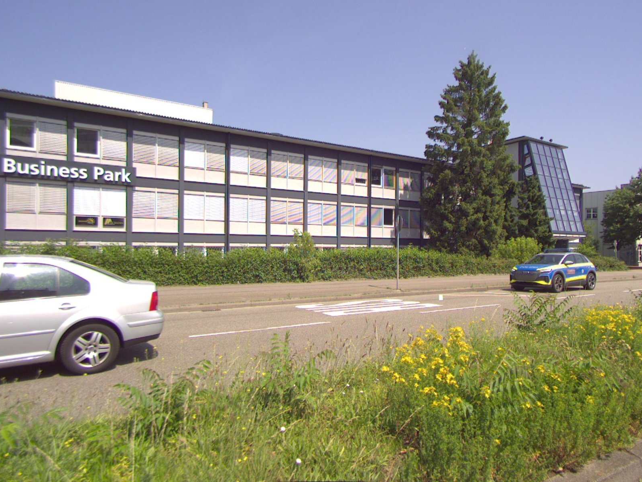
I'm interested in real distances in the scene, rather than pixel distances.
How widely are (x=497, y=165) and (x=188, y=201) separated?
24665 millimetres

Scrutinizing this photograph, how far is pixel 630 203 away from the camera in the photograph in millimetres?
56867

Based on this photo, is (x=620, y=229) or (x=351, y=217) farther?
(x=620, y=229)

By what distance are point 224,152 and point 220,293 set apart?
749 inches

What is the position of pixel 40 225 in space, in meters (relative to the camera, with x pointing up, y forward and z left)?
(0.84, 23.70, 16.59)

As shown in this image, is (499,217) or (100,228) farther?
(499,217)

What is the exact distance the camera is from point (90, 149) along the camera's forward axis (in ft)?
94.8

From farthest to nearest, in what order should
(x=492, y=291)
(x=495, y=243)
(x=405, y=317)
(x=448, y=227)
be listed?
(x=448, y=227), (x=495, y=243), (x=492, y=291), (x=405, y=317)

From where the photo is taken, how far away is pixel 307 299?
12.4 metres

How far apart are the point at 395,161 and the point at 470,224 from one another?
32.6 feet

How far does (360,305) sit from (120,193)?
21.2 m

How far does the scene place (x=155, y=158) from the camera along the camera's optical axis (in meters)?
26.9

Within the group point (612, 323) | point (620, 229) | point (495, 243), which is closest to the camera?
point (612, 323)

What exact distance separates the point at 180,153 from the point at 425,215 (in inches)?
818

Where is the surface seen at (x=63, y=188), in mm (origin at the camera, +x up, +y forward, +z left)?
(3033, 24377, 15677)

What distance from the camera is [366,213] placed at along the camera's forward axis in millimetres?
35706

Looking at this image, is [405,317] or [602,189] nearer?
[405,317]

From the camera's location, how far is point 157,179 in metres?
26.9

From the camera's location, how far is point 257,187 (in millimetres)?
30516

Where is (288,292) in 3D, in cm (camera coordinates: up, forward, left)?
(-161, 1286, 106)

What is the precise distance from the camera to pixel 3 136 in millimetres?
22966

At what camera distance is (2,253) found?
12.7m

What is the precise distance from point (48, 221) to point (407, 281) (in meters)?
21.4
